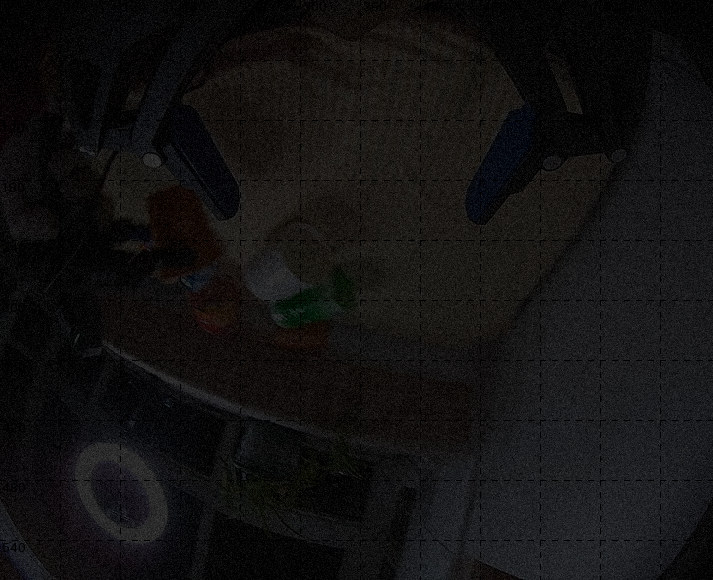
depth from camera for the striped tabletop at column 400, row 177 ~23.0 centimetres
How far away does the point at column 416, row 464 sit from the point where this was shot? ~52.4 centimetres
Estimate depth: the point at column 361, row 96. ~17.2 centimetres
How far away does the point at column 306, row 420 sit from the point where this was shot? ~41.3 centimetres
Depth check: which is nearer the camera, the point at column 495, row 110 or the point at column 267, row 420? The point at column 495, row 110
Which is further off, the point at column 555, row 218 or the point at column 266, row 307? The point at column 266, row 307
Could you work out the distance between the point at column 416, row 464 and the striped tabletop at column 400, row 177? ~57.3 centimetres
